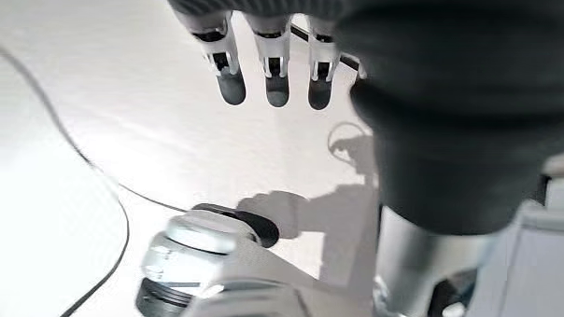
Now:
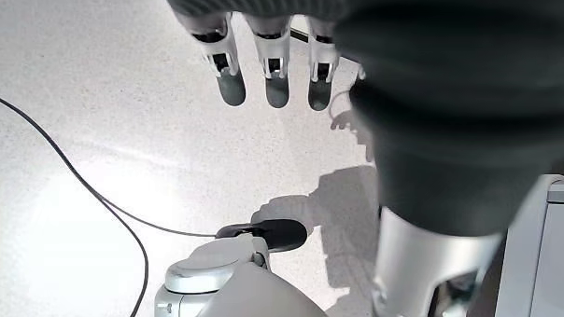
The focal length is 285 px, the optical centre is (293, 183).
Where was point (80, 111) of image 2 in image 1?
[78, 70]
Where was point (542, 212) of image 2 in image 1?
[515, 240]
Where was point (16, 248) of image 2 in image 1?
out of view
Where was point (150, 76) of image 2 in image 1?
[153, 48]
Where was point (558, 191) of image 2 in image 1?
[535, 217]
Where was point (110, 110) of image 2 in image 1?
[108, 74]
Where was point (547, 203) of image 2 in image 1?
[522, 230]
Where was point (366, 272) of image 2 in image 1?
[337, 275]
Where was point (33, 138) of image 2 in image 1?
[26, 88]
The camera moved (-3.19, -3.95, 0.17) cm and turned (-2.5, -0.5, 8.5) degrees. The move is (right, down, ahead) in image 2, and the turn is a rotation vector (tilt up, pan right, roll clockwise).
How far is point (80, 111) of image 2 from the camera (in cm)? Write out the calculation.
Same point in image 1: (78, 70)
Lens distortion: small
Without the rotation = (78, 70) rotated by (2.5, 0.5, -8.5) degrees = (63, 90)
Disparity in y = 90 − 111 = -21 px
Pixels from centre = 90 − 183 = -93 px
Depth = (focal length × move down − pixels from centre × move ahead) / disparity = (285 × (-3.95) − (-93) × 0.17) / (-21) = (-1125.75 − (-15.81)) / (-21) = -1109.94 / (-21) = 52.9 cm
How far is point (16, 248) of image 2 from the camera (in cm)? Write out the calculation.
Same point in image 1: out of view, so can't triangulate
Depth by eye ≈ 49.8 cm
